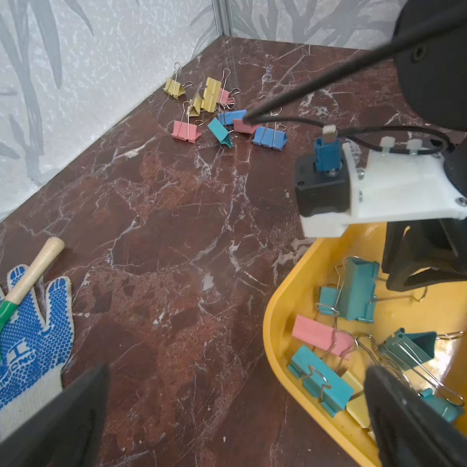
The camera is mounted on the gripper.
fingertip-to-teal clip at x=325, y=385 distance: 15.3 cm
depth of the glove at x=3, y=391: 27.1 cm
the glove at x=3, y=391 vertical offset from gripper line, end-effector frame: down: 17.3 cm
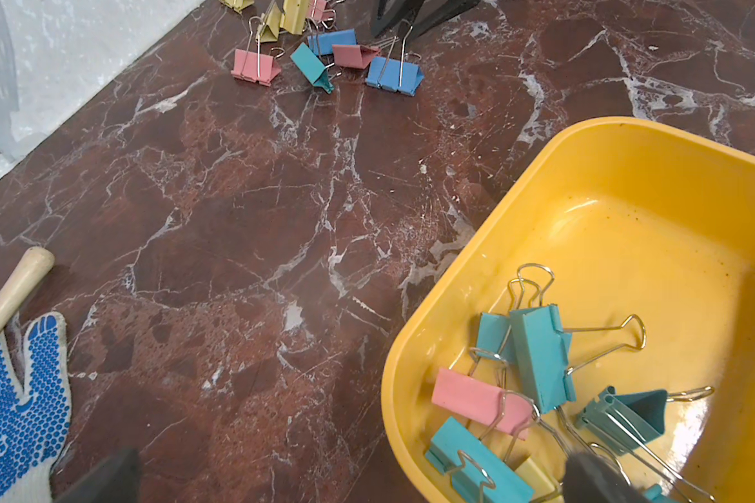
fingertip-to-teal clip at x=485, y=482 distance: 15.1 cm
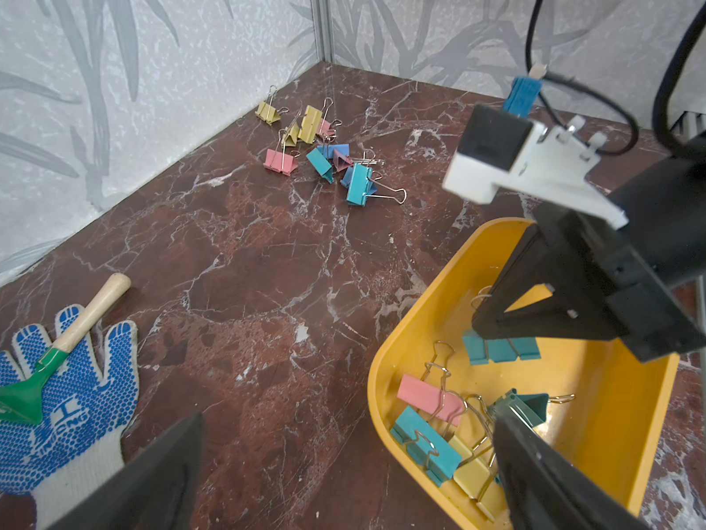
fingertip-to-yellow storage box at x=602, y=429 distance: 24.8 cm
